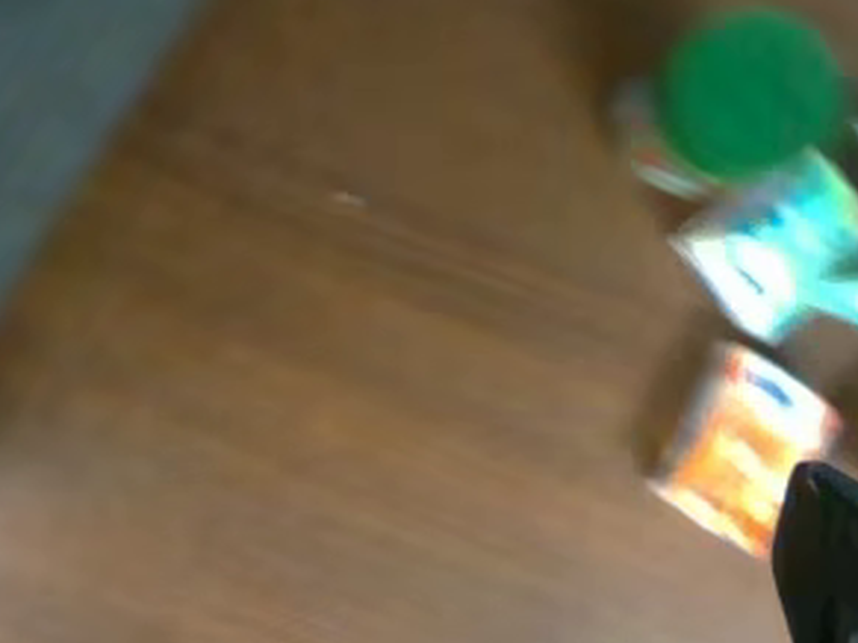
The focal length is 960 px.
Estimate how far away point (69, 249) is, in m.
0.437
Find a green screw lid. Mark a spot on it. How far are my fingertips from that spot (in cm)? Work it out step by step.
Where the fingertips would meet: pixel (342, 524), depth ≈ 9.5 cm
Green screw lid: pixel (750, 84), depth ≈ 37.0 cm
Forward = object depth − fingertip depth = 37.0 − 9.5 = 27.5 cm
Right of the fingertips ≈ 15.5 cm
Down from the fingertips ≈ -7.3 cm
Straight-line distance = √(forward² + right² + down²) = √(27.5² + 15.5² + (-7.3)²) = 32.4 cm
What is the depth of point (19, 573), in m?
0.422
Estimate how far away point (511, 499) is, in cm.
43.2
